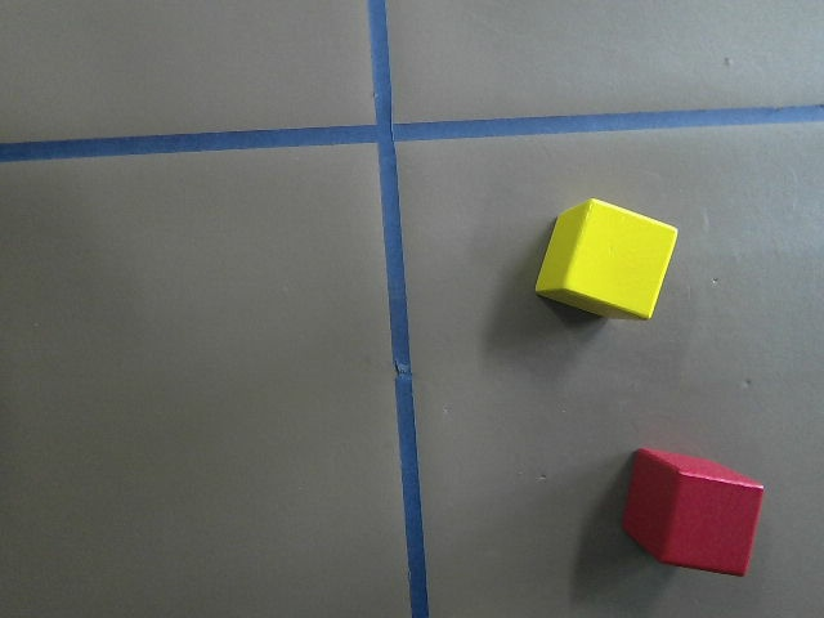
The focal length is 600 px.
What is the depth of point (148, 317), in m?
0.327
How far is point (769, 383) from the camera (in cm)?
36.0
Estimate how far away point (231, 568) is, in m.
0.334
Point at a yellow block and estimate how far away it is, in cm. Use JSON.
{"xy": [610, 251], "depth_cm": 29.9}
